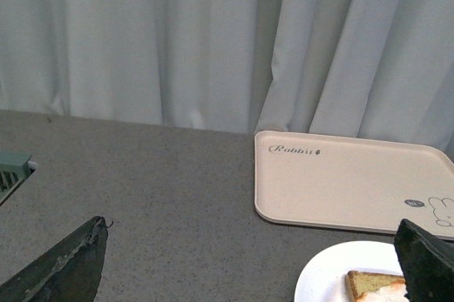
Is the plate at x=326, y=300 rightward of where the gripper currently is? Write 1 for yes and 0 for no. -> 1
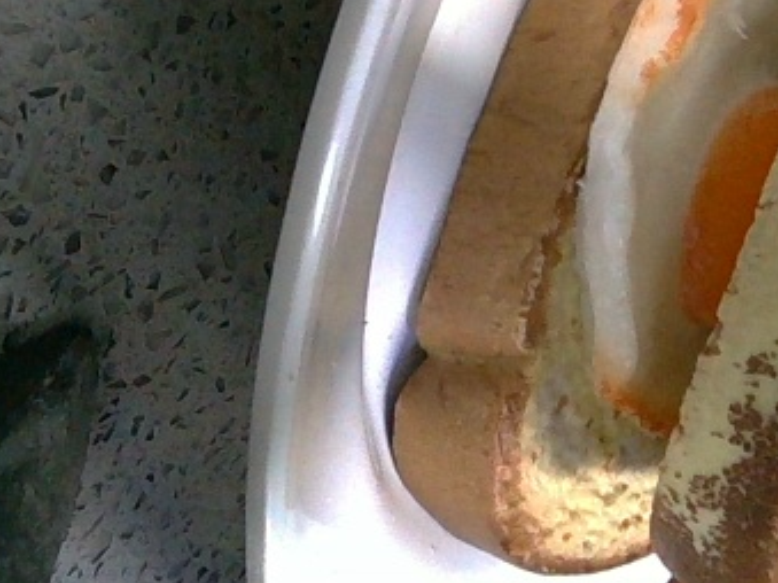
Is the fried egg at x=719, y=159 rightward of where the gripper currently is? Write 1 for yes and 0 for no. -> 1
